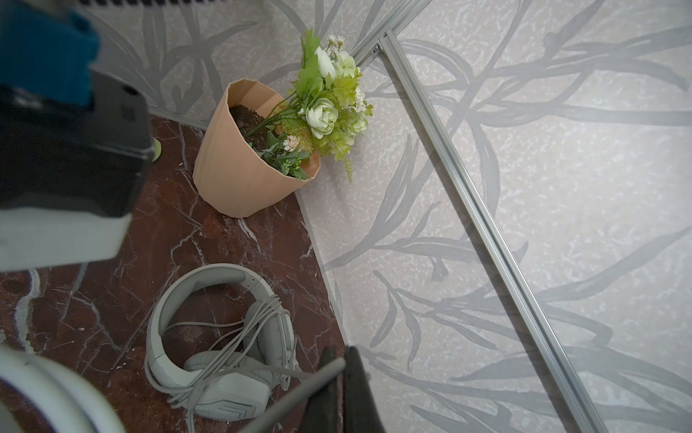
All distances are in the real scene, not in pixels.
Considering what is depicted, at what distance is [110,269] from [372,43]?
0.637m

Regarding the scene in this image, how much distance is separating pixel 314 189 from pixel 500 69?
485 millimetres

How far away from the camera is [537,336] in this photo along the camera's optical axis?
0.380m

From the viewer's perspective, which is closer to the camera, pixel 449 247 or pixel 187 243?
pixel 187 243

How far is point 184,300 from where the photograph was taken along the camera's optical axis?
0.348 m

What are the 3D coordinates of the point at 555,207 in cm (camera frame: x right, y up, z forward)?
(36.2, 1.7, 40.3)

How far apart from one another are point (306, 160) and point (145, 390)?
39.3 centimetres

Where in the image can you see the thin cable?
(311,385)

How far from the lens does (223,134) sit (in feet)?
1.206

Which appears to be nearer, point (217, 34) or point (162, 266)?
point (162, 266)

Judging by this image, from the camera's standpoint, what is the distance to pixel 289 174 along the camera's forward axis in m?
0.415

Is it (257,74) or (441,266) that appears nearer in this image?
(441,266)

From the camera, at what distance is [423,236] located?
0.528 m

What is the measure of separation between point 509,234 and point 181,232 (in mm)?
576

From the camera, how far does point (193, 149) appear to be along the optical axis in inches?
19.76

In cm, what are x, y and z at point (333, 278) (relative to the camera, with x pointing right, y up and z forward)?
(-1.0, -15.1, 65.7)

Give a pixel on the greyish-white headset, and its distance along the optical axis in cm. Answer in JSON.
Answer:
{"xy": [209, 360], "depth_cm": 29.8}

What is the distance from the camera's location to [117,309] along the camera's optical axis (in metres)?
0.314

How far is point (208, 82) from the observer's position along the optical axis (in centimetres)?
53.6
